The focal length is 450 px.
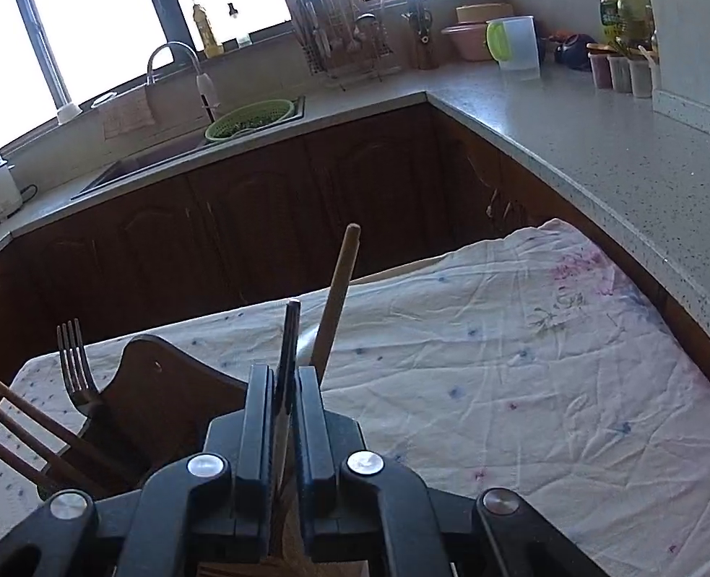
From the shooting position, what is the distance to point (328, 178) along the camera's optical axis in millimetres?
1223

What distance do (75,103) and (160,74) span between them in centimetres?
54.3

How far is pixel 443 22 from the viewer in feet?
4.565

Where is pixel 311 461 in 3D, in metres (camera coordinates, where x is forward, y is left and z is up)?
(0.079, 0.007, -0.032)

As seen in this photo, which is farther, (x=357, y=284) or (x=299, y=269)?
(x=299, y=269)

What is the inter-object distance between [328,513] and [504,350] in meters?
0.337

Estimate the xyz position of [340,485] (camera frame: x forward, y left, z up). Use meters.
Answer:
(0.075, 0.002, -0.036)

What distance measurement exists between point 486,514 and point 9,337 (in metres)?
1.535

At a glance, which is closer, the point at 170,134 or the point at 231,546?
the point at 231,546

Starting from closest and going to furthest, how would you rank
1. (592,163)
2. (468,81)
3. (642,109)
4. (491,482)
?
(491,482), (592,163), (642,109), (468,81)

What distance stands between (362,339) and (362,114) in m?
0.867

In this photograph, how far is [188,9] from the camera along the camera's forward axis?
4.912 feet

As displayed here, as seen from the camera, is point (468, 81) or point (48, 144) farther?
point (48, 144)

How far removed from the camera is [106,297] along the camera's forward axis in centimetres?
136.1

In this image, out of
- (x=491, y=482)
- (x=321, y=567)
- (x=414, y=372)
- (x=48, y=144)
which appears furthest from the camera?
(x=48, y=144)

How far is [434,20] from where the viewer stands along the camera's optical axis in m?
1.374

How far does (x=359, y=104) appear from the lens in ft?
3.826

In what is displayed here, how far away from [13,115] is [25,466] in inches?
89.98

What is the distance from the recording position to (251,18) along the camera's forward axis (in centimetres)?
155.4

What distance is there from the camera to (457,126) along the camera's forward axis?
3.083ft

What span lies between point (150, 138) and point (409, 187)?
3.528 ft

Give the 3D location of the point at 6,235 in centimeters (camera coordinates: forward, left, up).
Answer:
(116.4, 117.3, 17.1)

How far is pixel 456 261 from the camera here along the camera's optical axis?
0.497 m
